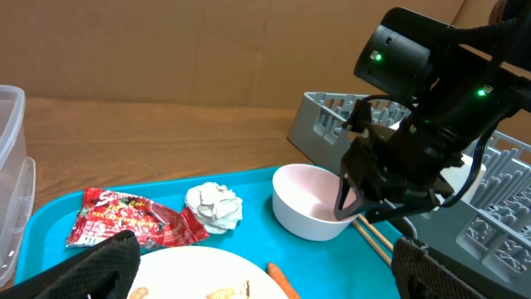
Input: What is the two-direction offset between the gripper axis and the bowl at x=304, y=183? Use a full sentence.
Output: To line the gripper up with the bowl at x=304, y=183 in its own frame, it should move 5.7 centimeters right and 14.8 centimeters down.
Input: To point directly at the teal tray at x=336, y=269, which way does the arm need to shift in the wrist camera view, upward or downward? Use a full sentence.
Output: Per the wrist feed, pointing the jaws at the teal tray at x=336, y=269 needs a move down.
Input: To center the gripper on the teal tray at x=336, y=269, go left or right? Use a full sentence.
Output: To grasp the teal tray at x=336, y=269, the jaws have to slide right.
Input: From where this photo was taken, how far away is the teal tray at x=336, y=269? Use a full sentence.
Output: The camera sees the teal tray at x=336, y=269 at a depth of 31.1 centimeters.
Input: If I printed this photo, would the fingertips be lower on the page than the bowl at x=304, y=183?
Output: Yes.
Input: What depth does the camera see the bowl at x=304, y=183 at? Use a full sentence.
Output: From the viewpoint of this photo, the bowl at x=304, y=183 is 39.8 centimeters away.
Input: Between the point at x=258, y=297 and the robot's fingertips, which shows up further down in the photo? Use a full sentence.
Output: The point at x=258, y=297 is further down in the photo.
